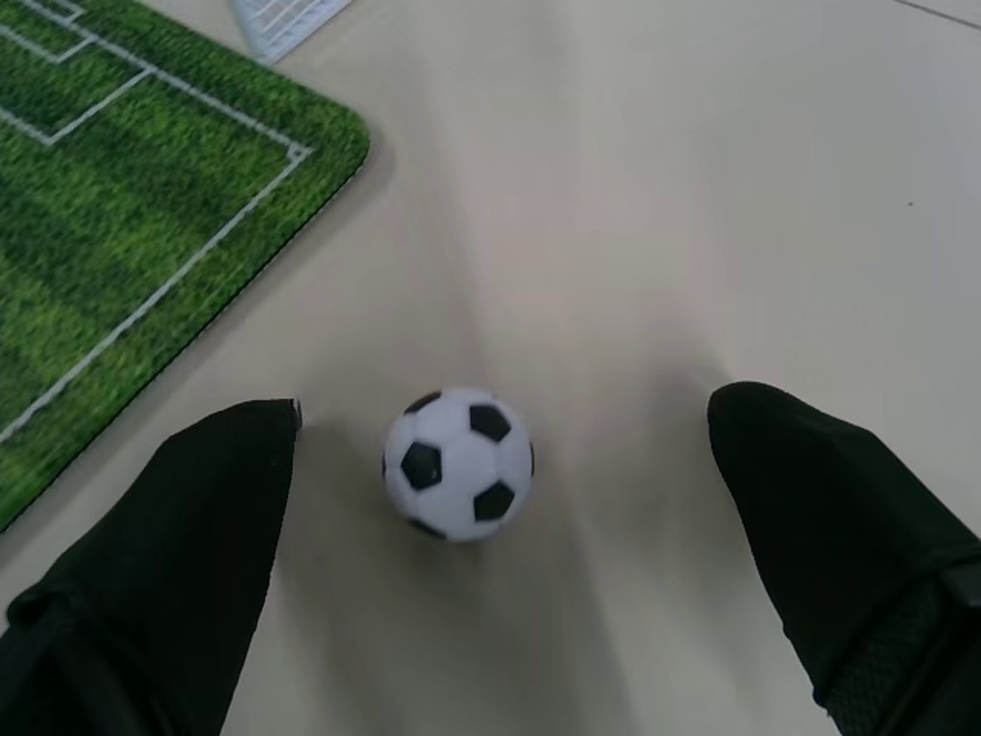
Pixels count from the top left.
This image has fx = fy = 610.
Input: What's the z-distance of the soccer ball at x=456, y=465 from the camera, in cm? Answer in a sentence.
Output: The depth of the soccer ball at x=456, y=465 is 8.8 cm.
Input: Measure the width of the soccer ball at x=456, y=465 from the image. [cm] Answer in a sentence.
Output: Width-wise, the soccer ball at x=456, y=465 comes in at 2.4 cm.
